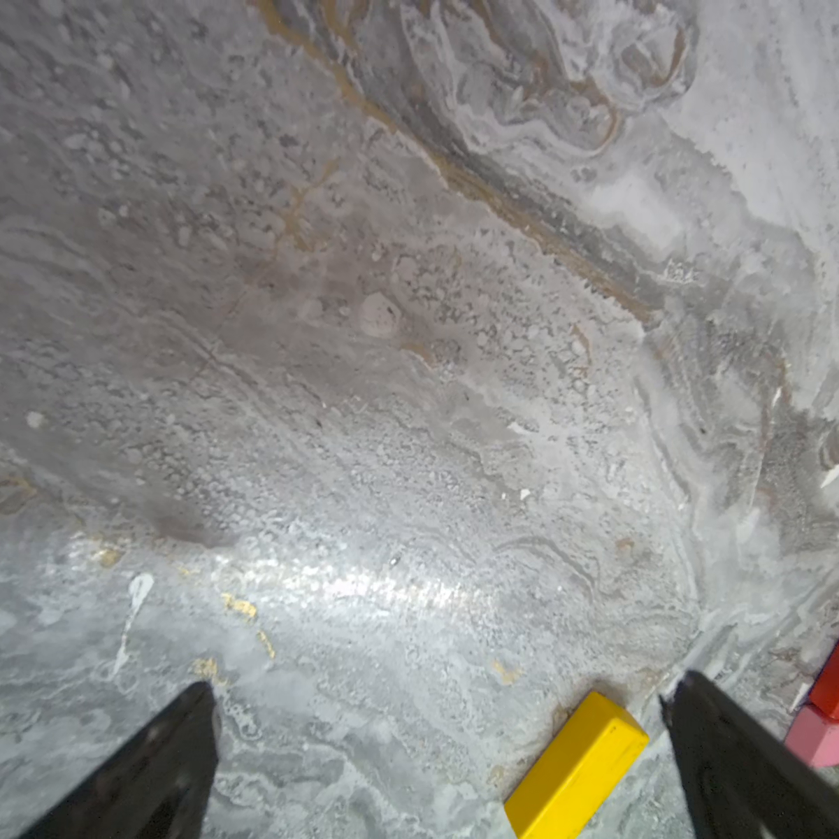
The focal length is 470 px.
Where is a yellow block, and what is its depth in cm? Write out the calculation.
Pixel: (600, 741)
Endpoints: (543, 752), (605, 799)
Size in the image = √((605 - 543)² + (799 - 752)²) = 78 px
True size ≈ 3.1 cm
Distance from the camera = focal length × true size / size in the image = 470 × 3.1 / 78 = 18.7 cm
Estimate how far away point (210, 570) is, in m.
0.121
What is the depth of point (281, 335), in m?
0.110
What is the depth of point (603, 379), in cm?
14.8
